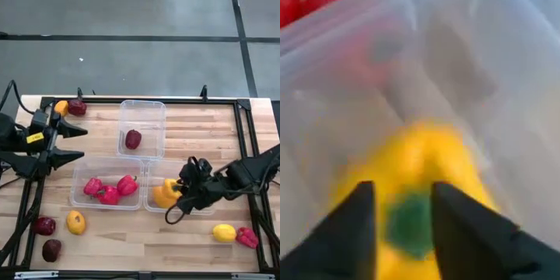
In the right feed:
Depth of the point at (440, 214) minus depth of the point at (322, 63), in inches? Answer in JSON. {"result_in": -4.3}
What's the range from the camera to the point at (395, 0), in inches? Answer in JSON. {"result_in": 8.0}
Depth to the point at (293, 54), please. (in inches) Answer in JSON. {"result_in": 7.6}
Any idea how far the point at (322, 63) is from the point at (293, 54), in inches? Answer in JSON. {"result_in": 0.7}
